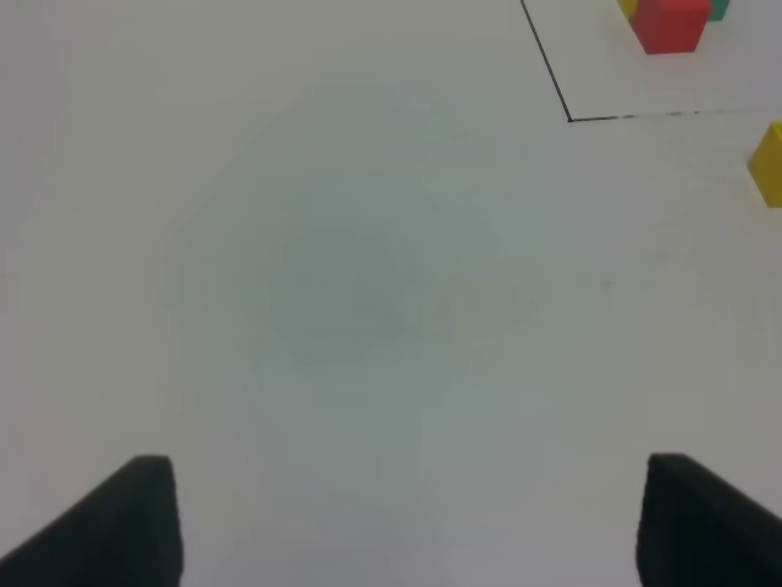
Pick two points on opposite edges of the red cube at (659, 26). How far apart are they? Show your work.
Physical span: about 5.5 cm
Endpoints: (633, 26), (704, 26)
Span in pixels = 704 - 633 = 71 px
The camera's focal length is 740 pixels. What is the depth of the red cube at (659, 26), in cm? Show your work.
Depth = focal length * physical span / span in pixels = 740 * 5.5 / 71 = 57.3 cm
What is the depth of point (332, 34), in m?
0.590
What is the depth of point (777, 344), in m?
0.422
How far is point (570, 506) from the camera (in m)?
0.362
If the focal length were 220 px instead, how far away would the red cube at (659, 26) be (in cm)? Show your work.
Depth = focal length * physical span / span in pixels = 220 * 5.5 / 71 = 17.0 cm
